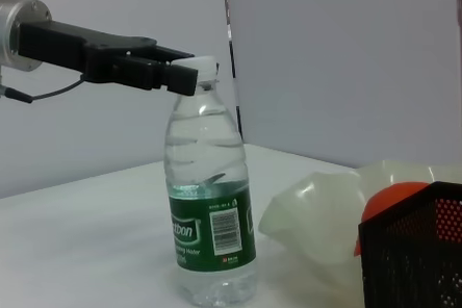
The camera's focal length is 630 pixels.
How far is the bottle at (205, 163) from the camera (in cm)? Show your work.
Actual size ~ 17.7 cm
Edges: (193, 58), (222, 306)
Size in the image = sqrt((222 - 193)**2 + (306 - 58)**2) = 250 px
Distance = focal length * actual size / size in the image = 630 * 17.7 / 250 = 44.6 cm
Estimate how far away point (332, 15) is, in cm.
74.0
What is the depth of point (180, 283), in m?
0.474
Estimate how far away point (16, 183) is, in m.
0.877
